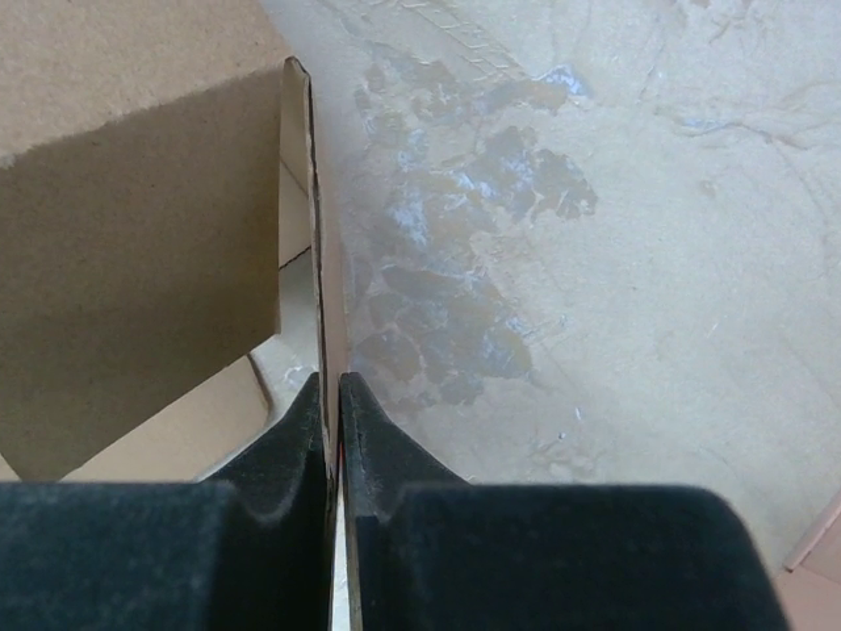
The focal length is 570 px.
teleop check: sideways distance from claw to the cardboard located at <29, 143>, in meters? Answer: Left 0.052 meters
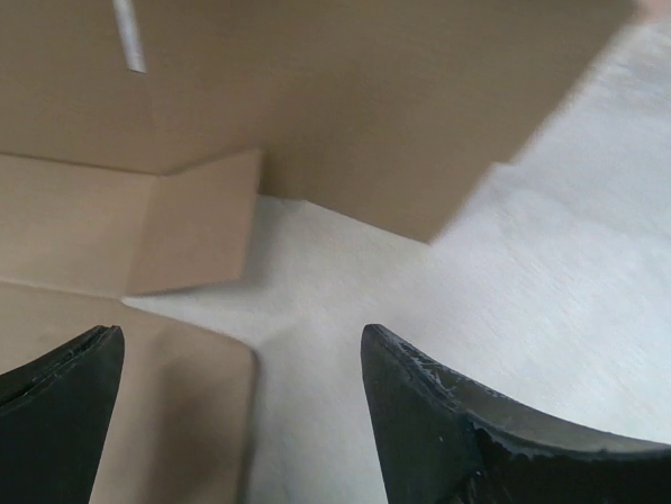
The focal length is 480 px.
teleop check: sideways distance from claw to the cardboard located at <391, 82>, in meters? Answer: Right 0.047 meters
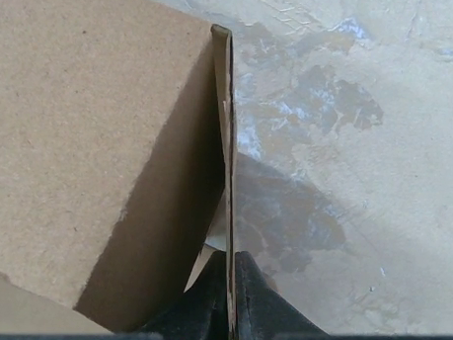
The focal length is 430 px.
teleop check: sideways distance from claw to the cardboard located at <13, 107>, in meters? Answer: Left 0.046 meters
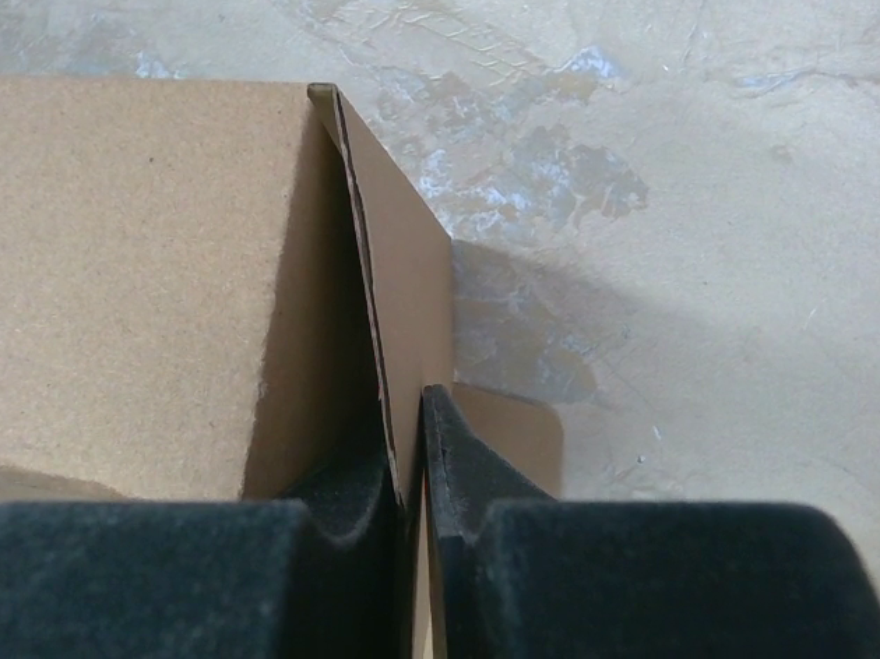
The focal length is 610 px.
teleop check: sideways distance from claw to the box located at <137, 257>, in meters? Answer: Left 0.038 meters
